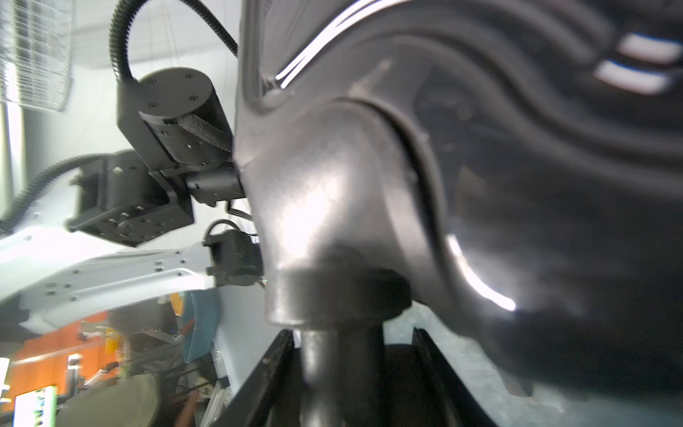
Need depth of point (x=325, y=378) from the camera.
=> 61 mm.
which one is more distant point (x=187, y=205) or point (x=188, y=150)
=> Point (x=187, y=205).
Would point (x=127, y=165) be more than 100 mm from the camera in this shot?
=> Yes.
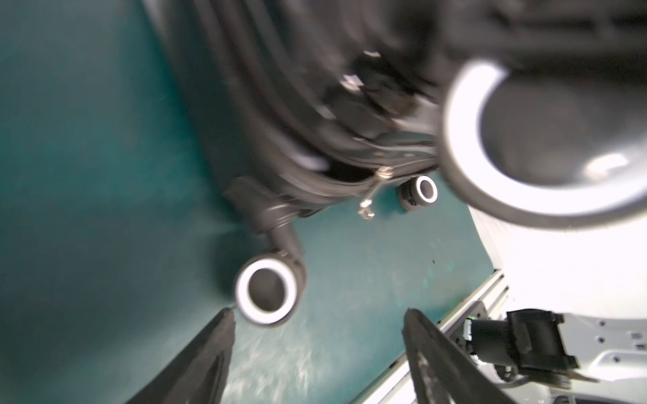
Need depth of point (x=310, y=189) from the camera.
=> 142 mm.
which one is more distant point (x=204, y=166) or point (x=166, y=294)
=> Point (x=204, y=166).
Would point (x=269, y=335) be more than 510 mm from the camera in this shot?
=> No.
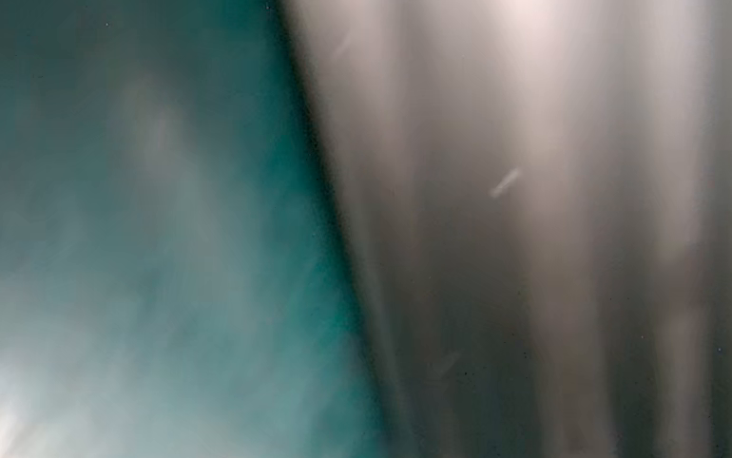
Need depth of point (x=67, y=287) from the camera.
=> 112 mm.
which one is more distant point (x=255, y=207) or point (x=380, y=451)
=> Point (x=380, y=451).
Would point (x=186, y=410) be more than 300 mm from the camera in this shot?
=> No.
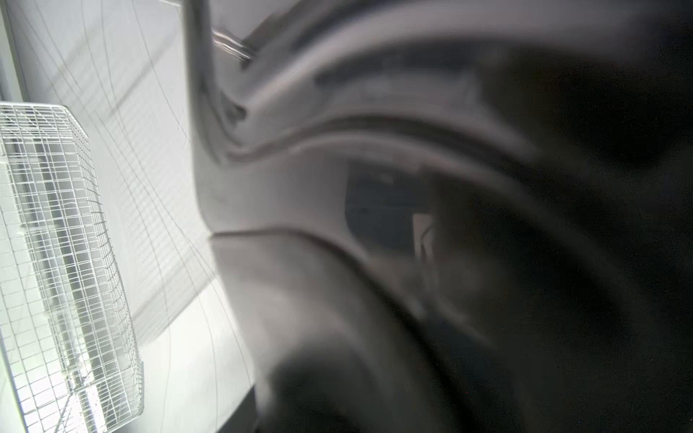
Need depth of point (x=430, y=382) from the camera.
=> 67 mm.
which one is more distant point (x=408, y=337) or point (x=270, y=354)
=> Point (x=270, y=354).
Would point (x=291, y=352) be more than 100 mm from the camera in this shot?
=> No.
